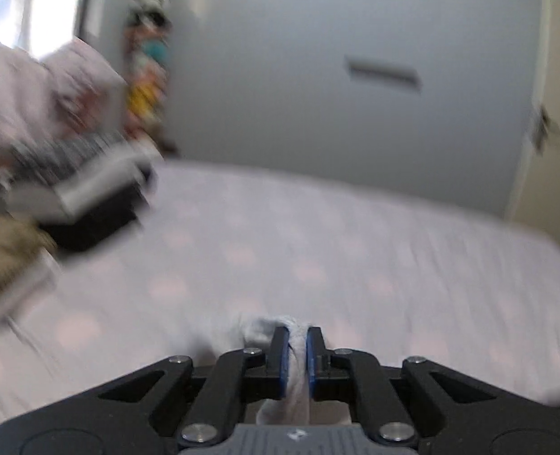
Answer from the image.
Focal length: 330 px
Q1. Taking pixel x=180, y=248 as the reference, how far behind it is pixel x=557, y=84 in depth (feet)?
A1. 2.1 feet

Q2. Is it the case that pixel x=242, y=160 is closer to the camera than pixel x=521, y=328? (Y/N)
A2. N

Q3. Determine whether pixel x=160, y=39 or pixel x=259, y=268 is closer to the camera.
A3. pixel x=259, y=268

